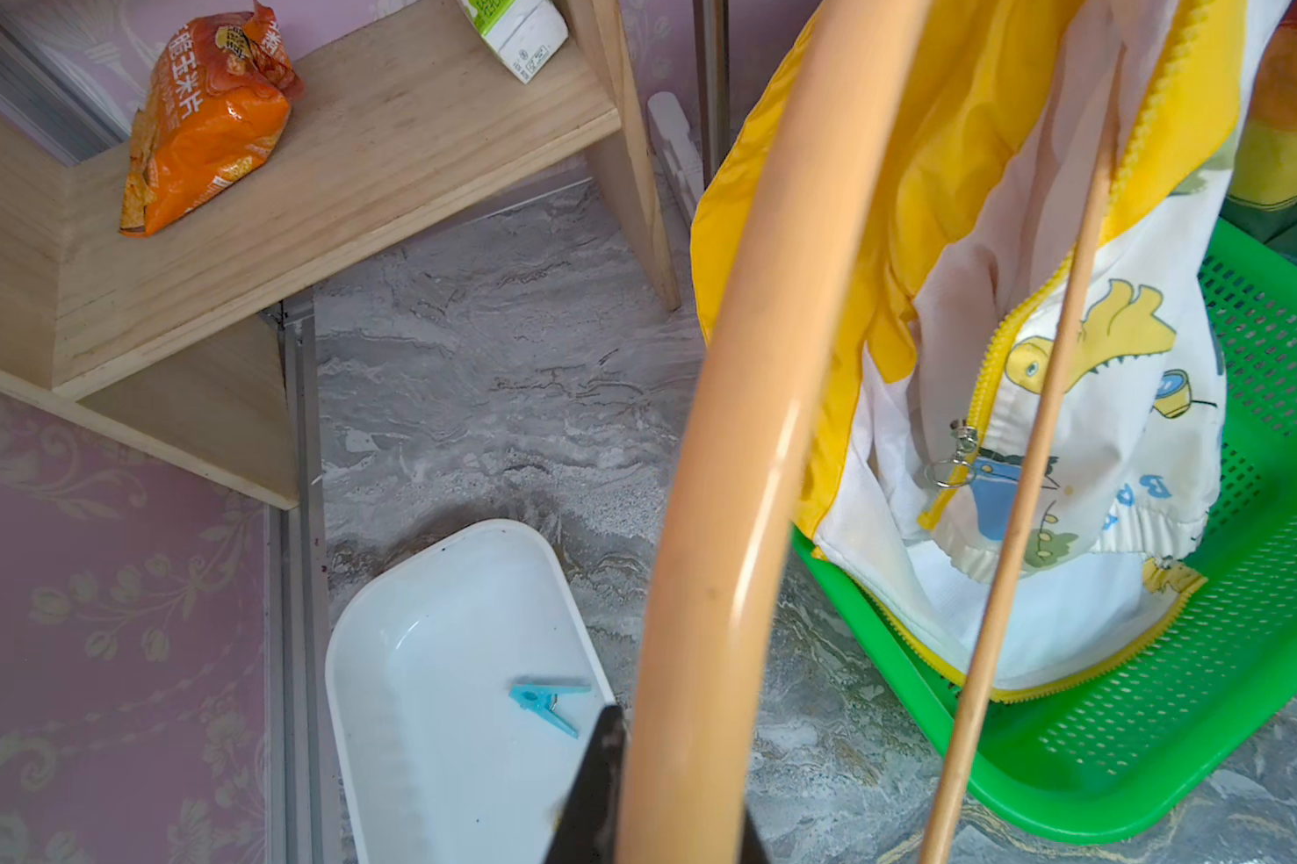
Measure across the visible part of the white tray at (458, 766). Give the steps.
Physical span ≈ 17.0 cm
Edges: (338, 750), (607, 704)
Apparent span = √((607 - 338)² + (750 - 704)²) = 273 px
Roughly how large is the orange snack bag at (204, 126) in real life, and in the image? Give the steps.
Physical span ≈ 16.4 cm
Edges: (153, 233), (262, 5)
Apparent span = √((262 - 153)² + (233 - 5)²) = 253 px
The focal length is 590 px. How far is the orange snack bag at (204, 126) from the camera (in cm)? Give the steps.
Distance from the camera = focal length · physical span / apparent span = 590 · 16.4 / 253 = 38.2 cm
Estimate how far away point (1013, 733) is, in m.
0.372
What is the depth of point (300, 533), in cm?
52.3
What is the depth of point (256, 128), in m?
0.362
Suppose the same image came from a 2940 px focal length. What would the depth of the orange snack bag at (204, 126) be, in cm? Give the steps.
Distance from the camera = focal length · physical span / apparent span = 2940 · 16.4 / 253 = 190.6 cm
